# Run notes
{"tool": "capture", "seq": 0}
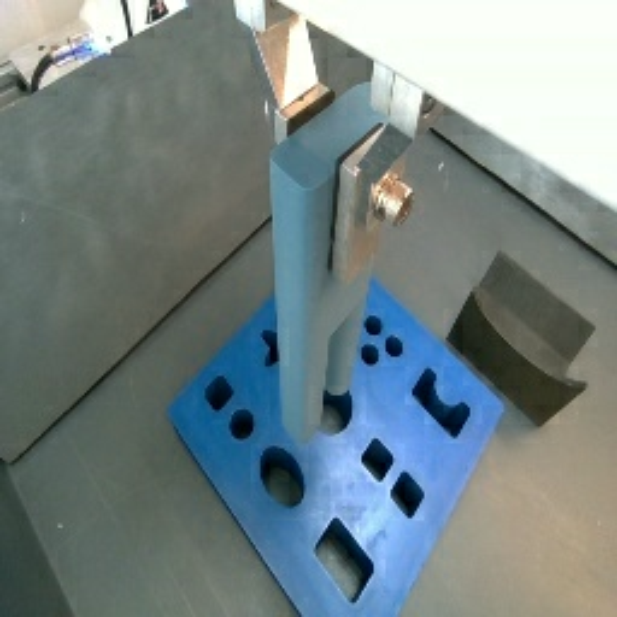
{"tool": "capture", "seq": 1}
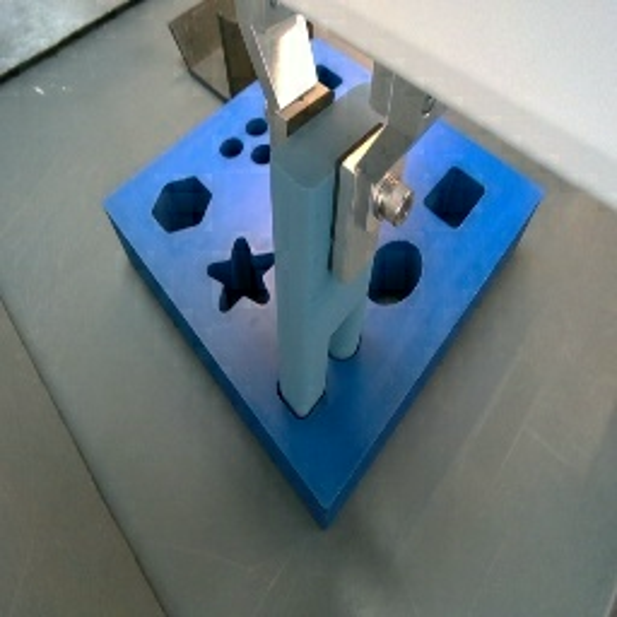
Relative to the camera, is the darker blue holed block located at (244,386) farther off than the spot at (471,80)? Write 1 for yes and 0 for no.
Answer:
1
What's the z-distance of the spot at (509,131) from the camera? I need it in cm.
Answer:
Approx. 6.8 cm.
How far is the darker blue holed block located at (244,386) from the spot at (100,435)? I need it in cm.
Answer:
Approx. 11.7 cm.
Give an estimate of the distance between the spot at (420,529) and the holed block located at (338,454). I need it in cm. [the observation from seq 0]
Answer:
Approx. 8.1 cm.
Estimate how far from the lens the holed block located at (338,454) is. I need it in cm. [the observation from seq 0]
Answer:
Approx. 33.7 cm.
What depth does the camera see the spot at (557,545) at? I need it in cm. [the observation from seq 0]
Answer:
Approx. 35.6 cm.
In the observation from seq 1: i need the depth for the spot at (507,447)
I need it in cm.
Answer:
Approx. 24.5 cm.
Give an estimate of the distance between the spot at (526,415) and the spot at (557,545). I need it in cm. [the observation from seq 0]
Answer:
Approx. 9.7 cm.
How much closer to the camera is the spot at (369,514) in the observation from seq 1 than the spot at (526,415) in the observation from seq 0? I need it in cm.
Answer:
17.8 cm.
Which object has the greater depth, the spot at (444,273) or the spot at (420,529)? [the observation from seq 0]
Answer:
The spot at (444,273).
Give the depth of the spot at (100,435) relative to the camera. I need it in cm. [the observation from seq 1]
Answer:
Approx. 25.6 cm.
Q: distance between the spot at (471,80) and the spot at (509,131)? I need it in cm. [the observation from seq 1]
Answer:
Approx. 1.0 cm.
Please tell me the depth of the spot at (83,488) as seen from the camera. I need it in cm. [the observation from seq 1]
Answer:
Approx. 23.4 cm.
